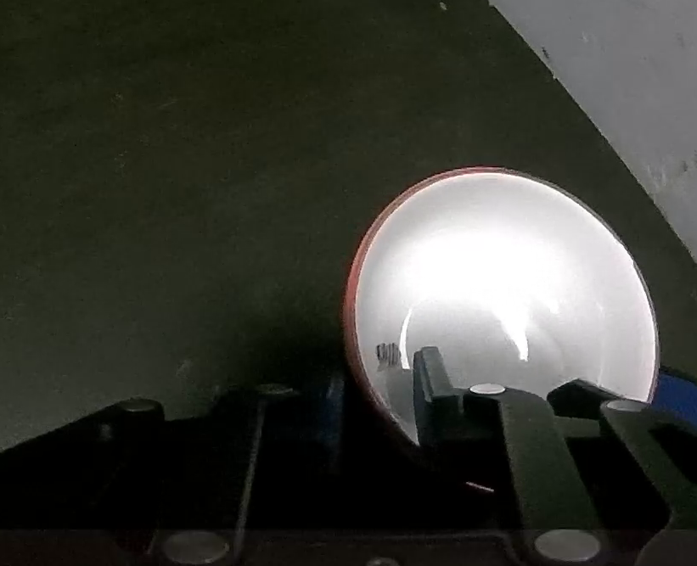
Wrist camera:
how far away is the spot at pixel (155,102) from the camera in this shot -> 7.9 inches.
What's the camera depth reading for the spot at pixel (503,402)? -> 3.9 inches.
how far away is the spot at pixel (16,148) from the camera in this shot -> 7.2 inches.
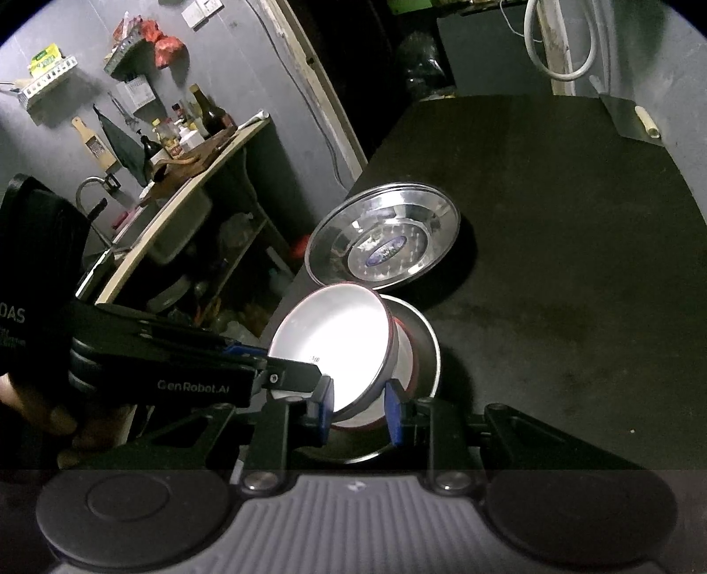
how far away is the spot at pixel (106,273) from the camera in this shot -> 26.6 inches.
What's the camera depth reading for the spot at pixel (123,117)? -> 36.6 inches.
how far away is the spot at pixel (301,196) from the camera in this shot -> 50.6 inches.
